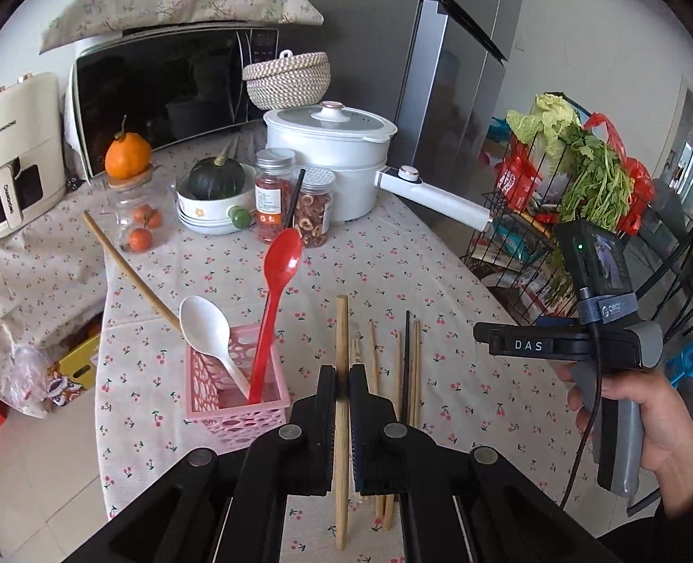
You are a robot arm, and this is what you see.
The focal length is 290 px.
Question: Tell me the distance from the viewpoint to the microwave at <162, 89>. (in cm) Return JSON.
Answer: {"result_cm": 38.3}

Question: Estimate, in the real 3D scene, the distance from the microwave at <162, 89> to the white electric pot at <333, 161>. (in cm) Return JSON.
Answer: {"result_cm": 38.0}

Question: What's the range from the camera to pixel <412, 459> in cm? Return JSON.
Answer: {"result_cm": 6.0}

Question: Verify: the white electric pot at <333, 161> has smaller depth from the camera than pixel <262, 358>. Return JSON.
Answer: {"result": false}

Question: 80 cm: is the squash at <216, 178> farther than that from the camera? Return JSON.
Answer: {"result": false}

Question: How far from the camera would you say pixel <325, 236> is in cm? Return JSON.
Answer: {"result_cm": 49.9}

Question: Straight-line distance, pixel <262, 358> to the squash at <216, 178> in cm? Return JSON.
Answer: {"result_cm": 34.0}

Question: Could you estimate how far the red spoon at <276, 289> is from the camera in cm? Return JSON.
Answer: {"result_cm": 21.4}

